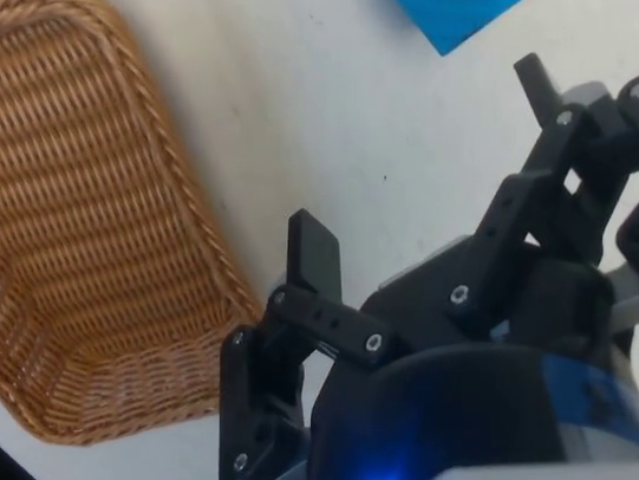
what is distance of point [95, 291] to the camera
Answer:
0.49 meters.
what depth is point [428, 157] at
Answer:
0.44 meters.
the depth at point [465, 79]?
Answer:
0.41 meters.
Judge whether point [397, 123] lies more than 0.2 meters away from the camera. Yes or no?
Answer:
Yes.
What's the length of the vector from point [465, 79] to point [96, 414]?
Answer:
0.34 meters.
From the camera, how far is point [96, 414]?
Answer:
0.51 meters.
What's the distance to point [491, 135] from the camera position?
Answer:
0.43 meters.
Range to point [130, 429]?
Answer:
0.51 meters.
